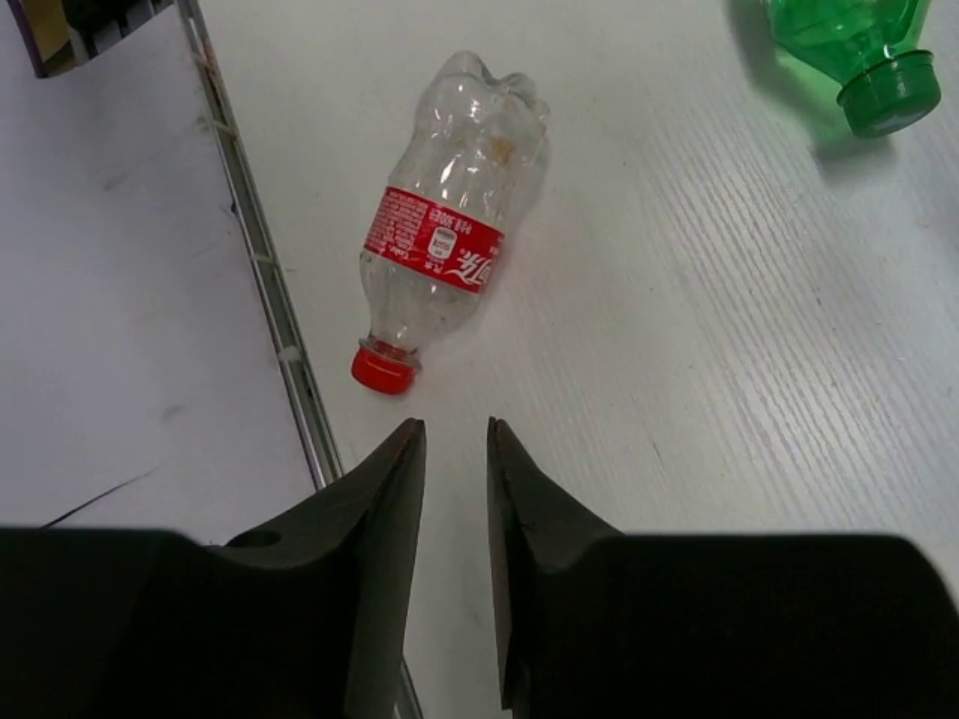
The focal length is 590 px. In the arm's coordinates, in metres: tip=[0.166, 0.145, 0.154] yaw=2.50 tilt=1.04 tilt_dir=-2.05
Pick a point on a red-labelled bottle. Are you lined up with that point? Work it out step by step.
Red-labelled bottle: at (430, 250)
Going straight down, the gripper lands at: (546, 439)
Error right in the picture ≈ -0.042 m
Error up in the picture ≈ 0.082 m
Picture right, in the arm's axes = (cos(yaw), sin(yaw)) = (cos(2.50), sin(2.50)) = (-0.801, 0.598)
Picture up, in the arm's axes = (-sin(yaw), cos(yaw)) = (-0.598, -0.801)
Move = error right * picture right + error up * picture up = -0.042 * (-0.801, 0.598) + 0.082 * (-0.598, -0.801) = (-0.015, -0.091) m
New position = tip + move = (0.166, 0.145) + (-0.015, -0.091) = (0.151, 0.054) m
Distance to move = sqrt((-0.015)^2 + (-0.091)^2) = 0.092 m
Lined up (within 0.02 m)? 0.092 >= 0.02, so no
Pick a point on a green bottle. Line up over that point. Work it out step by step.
Green bottle: at (857, 41)
Going straight down, the gripper lands at: (546, 439)
Error right in the picture ≈ 0.131 m
Error up in the picture ≈ 0.154 m
Picture right, in the arm's axes = (cos(yaw), sin(yaw)) = (cos(2.50), sin(2.50)) = (-0.801, 0.598)
Picture up, in the arm's axes = (-sin(yaw), cos(yaw)) = (-0.598, -0.801)
Move = error right * picture right + error up * picture up = 0.131 * (-0.801, 0.598) + 0.154 * (-0.598, -0.801) = (-0.197, -0.045) m
New position = tip + move = (0.166, 0.145) + (-0.197, -0.045) = (-0.031, 0.100) m
Distance to move = sqrt((-0.197)^2 + (-0.045)^2) = 0.202 m
Lined up before the move (within 0.02 m)? 0.202 >= 0.02, so no
